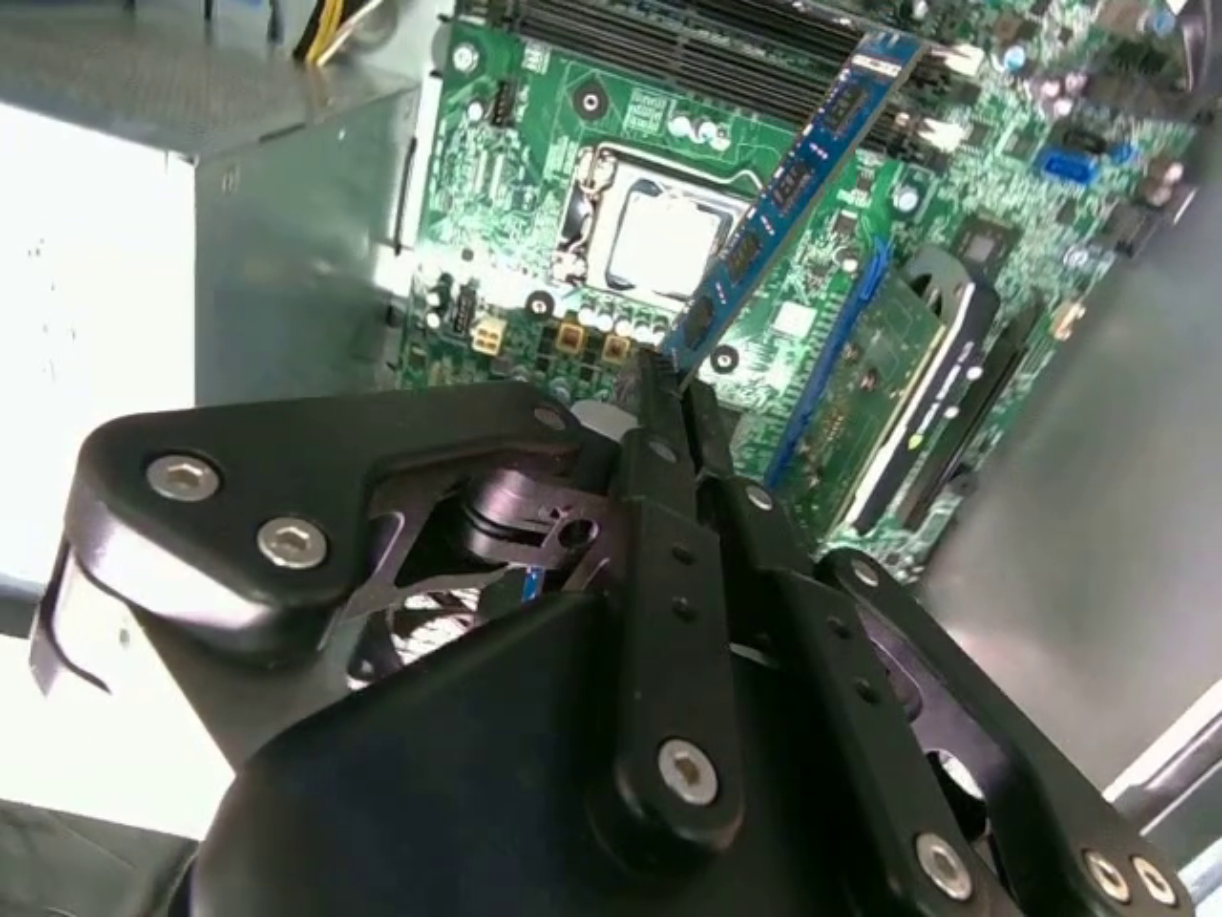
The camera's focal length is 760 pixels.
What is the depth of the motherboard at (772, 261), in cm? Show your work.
Physical span: about 24.6 cm
Edges: (420, 223), (1088, 296)
Span in pixels = sqrt((1088 - 420)^2 + (296 - 223)^2) = 672 px
Depth = focal length * physical span / span in pixels = 760 * 24.6 / 672 = 27.8 cm
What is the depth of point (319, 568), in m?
0.07
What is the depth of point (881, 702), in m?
0.09
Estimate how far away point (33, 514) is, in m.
0.17
